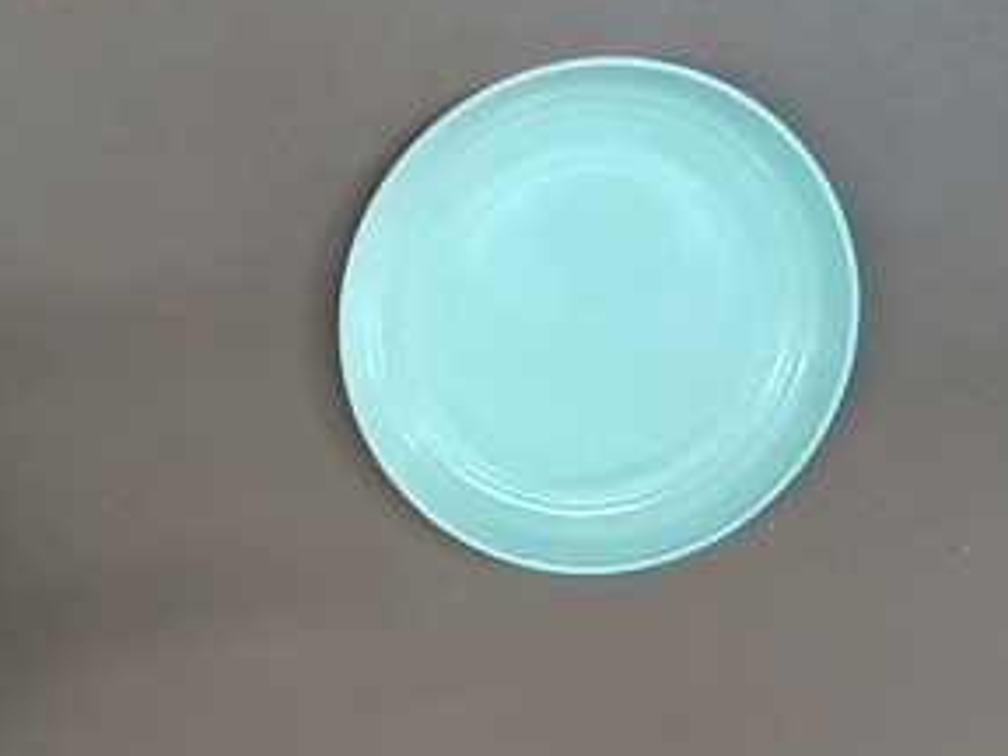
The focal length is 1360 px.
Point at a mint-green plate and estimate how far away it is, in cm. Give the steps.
Location: (603, 271)
Opposite edges: (341, 316), (855, 316)
Size in the image = 855 - 341 = 514 px
Real size ~ 19.9 cm
Distance = focal length * real size / size in the image = 1360 * 19.9 / 514 = 52.7 cm
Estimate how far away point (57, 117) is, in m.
0.511
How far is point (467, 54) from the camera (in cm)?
50.8
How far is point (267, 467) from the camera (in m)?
0.553
